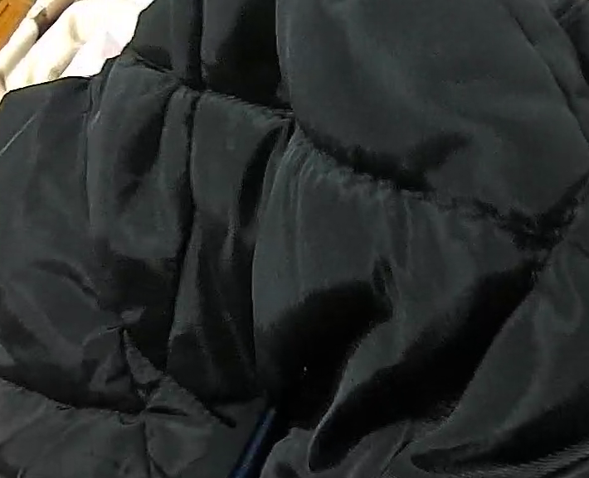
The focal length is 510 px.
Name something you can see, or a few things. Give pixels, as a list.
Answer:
- jacket (414, 183)

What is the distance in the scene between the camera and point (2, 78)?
2.842 feet

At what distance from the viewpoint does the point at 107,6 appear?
0.878 meters

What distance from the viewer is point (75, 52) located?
86.9 centimetres

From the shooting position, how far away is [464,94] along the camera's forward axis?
0.227 feet

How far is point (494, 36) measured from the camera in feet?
0.225

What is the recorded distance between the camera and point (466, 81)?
0.069 m

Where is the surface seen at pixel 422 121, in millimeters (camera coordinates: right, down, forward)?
(18, -18, 72)

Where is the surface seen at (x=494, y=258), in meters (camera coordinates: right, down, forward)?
(0.026, 0.002, 0.064)

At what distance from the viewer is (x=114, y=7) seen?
2.874ft

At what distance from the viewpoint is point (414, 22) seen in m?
0.075
